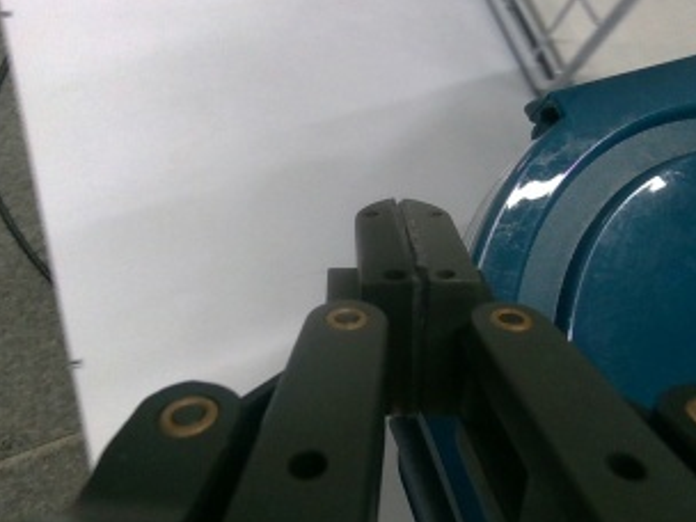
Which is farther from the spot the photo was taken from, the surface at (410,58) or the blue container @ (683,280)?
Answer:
The surface at (410,58) is further.
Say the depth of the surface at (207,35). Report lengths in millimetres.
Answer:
Around 181mm.
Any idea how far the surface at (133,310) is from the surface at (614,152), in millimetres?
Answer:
It comes to 138mm.
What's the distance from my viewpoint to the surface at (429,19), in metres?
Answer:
Somewhere near 0.191m.
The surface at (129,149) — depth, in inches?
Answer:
Estimated at 6.6in.
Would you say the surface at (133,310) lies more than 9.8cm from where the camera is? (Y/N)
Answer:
Y
